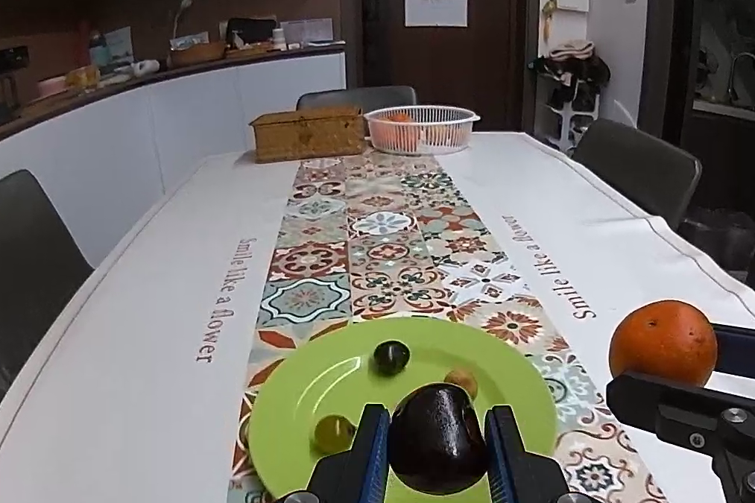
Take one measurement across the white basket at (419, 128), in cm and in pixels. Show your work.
True size ≈ 23.9 cm
Edges: (368, 130), (472, 130)
Apparent size = 472 − 368 = 104 px
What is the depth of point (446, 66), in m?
2.224
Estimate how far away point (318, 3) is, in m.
1.753
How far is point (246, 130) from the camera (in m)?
1.769
